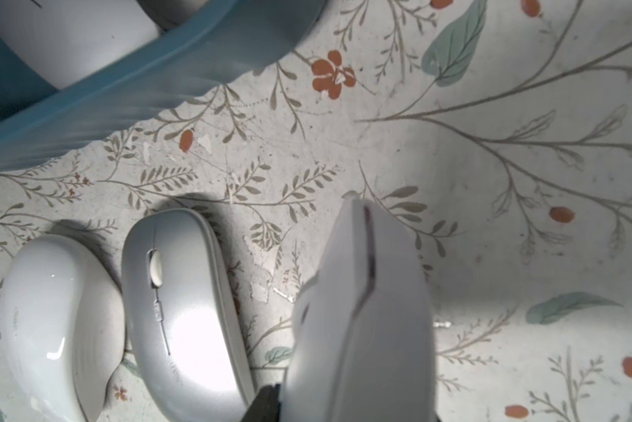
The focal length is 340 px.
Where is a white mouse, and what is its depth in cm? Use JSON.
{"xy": [62, 314], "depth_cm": 17.5}
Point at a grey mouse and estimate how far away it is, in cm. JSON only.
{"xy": [181, 314], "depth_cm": 15.5}
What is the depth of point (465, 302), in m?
0.143
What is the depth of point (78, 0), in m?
0.145
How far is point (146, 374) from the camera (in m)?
0.168
